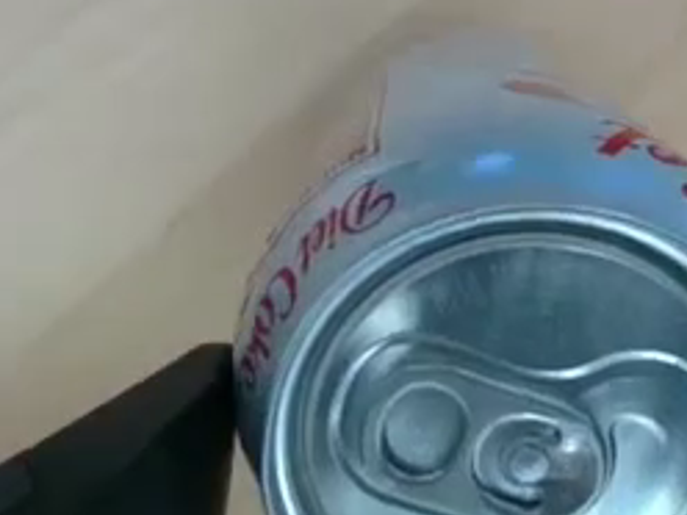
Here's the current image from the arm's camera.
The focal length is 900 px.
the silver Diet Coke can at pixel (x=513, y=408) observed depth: 9.7 cm
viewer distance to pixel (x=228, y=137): 20.8 cm
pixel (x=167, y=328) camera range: 22.1 cm
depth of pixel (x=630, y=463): 9.7 cm
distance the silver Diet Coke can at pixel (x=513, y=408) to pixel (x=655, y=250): 2.3 cm
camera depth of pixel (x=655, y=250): 9.1 cm
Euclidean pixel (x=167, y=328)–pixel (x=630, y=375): 14.7 cm
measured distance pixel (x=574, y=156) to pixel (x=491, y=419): 3.0 cm
